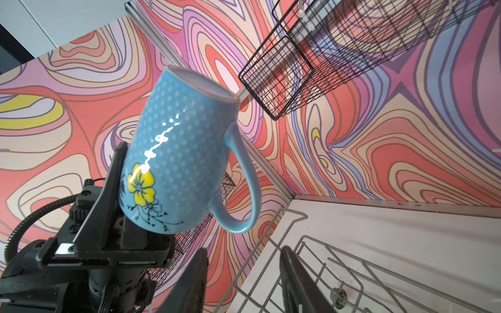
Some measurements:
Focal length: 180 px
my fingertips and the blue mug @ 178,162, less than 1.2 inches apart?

No.

